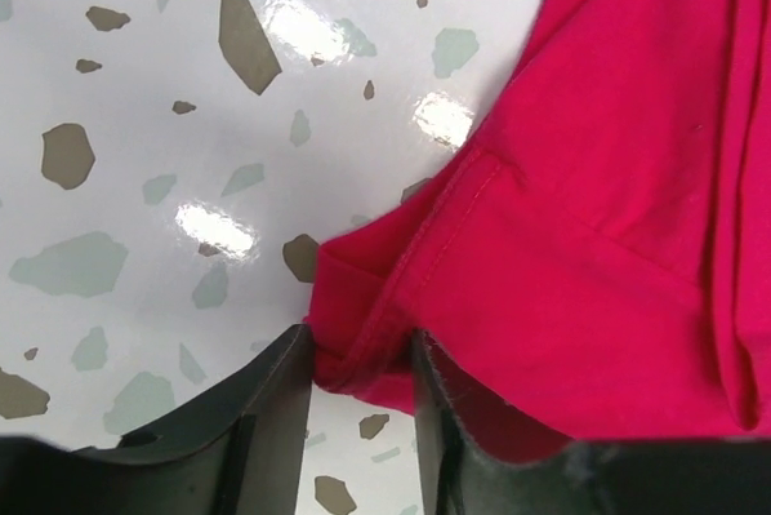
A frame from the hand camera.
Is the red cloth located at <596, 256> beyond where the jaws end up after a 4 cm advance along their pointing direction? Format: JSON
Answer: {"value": false}
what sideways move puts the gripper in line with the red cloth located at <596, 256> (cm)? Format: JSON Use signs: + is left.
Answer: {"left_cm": -7.5}
